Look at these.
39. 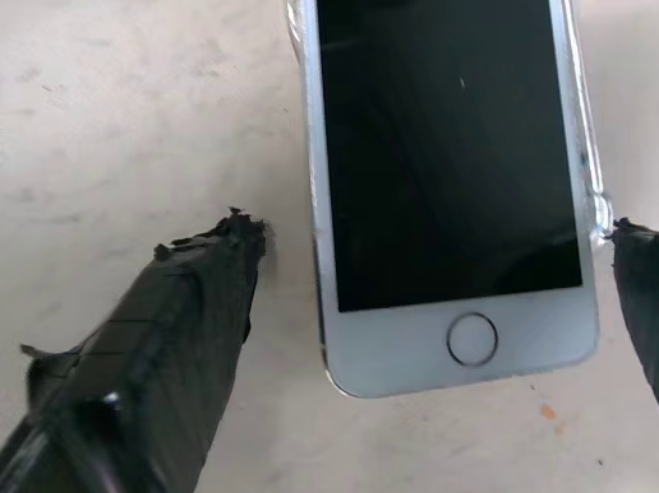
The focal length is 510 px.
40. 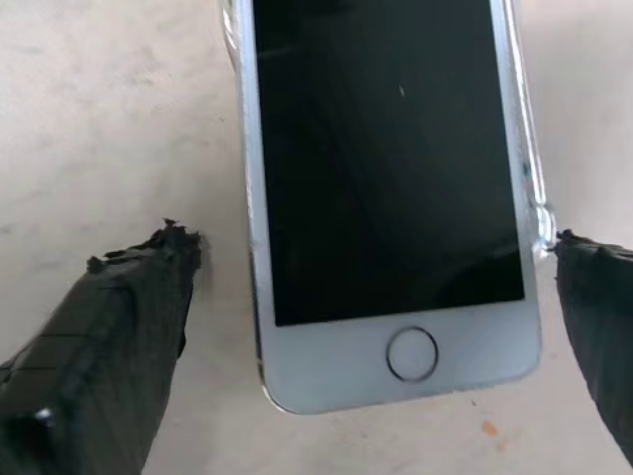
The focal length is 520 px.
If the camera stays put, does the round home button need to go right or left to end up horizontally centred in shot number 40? left
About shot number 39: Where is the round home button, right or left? right
